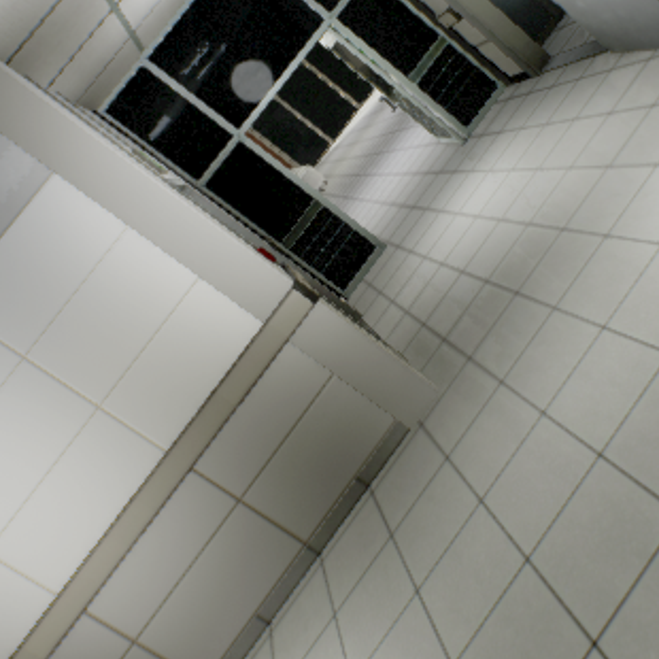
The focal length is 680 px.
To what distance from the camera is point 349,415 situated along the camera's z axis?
14.3 ft

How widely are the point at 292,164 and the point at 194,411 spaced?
16614 mm

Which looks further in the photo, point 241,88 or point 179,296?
point 241,88

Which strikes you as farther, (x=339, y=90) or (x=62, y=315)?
(x=339, y=90)

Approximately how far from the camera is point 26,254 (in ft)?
12.6

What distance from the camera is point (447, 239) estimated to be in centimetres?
593

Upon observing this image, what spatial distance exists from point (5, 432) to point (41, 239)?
1.10 metres

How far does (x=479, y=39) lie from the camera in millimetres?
6693

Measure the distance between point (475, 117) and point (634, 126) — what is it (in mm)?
3375

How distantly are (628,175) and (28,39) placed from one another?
371 centimetres

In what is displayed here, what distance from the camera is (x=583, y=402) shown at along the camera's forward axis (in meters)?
3.09

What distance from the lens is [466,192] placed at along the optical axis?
6.26m

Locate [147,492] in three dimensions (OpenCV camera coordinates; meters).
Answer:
(-1.04, 0.89, 4.20)

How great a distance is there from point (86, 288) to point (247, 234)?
259cm

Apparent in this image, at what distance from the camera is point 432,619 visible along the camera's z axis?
3.19 metres

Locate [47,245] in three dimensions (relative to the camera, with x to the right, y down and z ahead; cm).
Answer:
(-157, -50, 386)

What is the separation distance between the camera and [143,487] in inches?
165

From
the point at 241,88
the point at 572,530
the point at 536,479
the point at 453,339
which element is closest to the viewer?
the point at 572,530

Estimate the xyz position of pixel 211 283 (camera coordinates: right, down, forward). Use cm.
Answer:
(-68, -30, 402)

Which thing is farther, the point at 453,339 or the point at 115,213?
the point at 453,339

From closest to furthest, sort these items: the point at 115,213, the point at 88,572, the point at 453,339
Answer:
the point at 115,213, the point at 88,572, the point at 453,339

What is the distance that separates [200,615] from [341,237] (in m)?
4.10

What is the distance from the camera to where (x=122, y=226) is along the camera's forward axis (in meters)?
3.89
